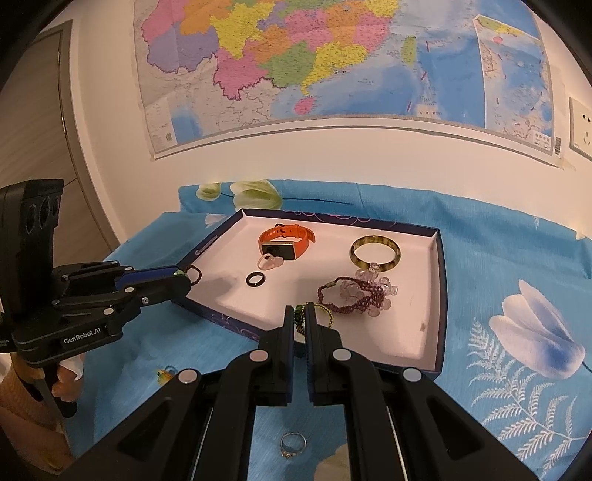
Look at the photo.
Q: distance between the spot at (236, 72) and the spot at (164, 191) (mm)? Roughly is fine.
approx. 454 mm
Does the camera see the spot at (297, 114) at a greater distance than the spot at (214, 107)? Return a boolean.
false
Can you tell how far the spot at (327, 100) is from the camera (mm)? Roughly is fine.
approx. 280 mm
How far away does the spot at (236, 72) sit from the point where this was shot (mm)? Roughly is fine.
approx. 297 mm
How far into the scene is the spot at (362, 249), counting from the camera (mm)? Roughly is fine.
approx. 272 mm
whether the spot at (164, 191) is farther from the viewer than the spot at (391, 292)
Return a boolean.
true
